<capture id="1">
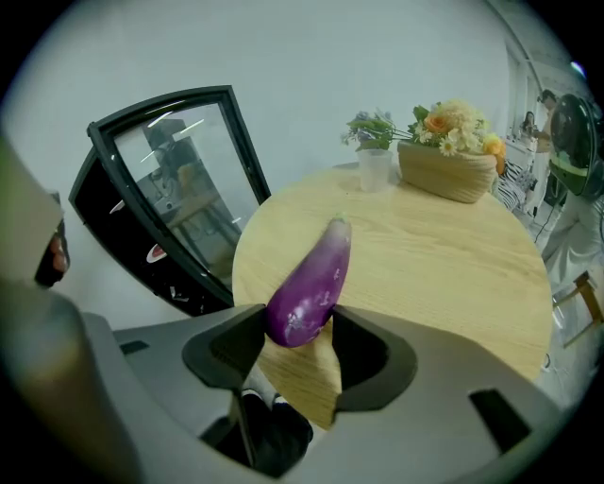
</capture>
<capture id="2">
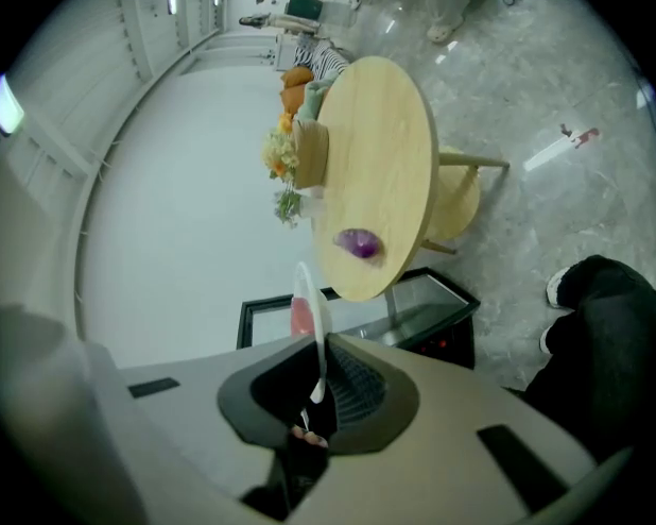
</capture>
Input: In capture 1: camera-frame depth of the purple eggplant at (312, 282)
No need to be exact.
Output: 0.10 m
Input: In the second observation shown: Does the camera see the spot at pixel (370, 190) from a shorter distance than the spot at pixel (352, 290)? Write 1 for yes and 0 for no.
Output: 1
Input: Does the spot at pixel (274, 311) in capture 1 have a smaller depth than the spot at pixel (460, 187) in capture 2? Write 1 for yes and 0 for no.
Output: 1
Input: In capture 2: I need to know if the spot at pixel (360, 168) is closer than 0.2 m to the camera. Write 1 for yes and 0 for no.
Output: 0
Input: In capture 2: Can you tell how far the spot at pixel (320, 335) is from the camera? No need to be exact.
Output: 0.10 m
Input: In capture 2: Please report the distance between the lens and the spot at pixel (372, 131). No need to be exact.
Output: 0.22 m
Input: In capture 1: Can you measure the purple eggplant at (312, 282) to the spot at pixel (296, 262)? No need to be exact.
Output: 0.08 m
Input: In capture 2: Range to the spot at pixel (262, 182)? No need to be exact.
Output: 1.07 m
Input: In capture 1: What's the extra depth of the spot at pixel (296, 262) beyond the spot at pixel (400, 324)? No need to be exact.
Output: 0.12 m
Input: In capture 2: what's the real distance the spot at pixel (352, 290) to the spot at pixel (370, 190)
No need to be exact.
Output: 0.22 m
